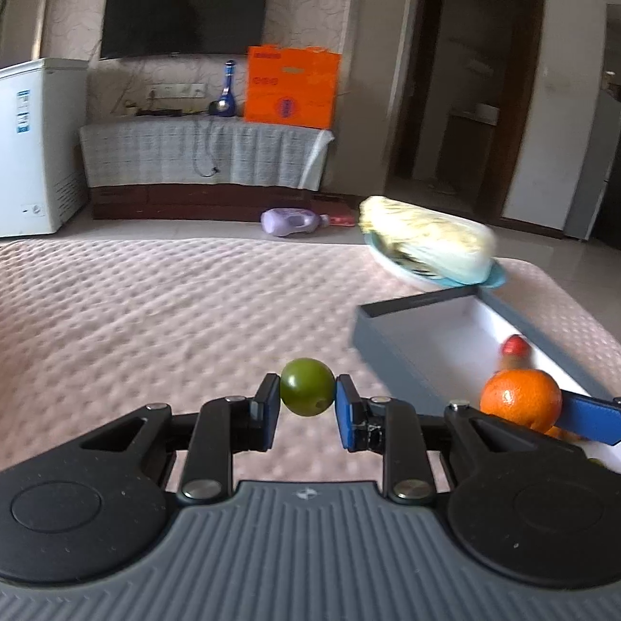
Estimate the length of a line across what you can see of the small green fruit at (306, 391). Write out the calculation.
Real size: about 2.6 cm
Edge pixels: (305, 416), (309, 358)
Size in the image = sqrt((309 - 305)^2 + (416 - 358)^2) = 58 px
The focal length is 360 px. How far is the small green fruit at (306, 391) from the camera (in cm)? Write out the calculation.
Distance = focal length * real size / size in the image = 360 * 2.6 / 58 = 16.1 cm
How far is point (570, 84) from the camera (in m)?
1.81
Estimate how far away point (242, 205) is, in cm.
170.2
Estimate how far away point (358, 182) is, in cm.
214.1
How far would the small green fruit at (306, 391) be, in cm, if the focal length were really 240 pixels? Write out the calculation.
Distance = focal length * real size / size in the image = 240 * 2.6 / 58 = 10.8 cm
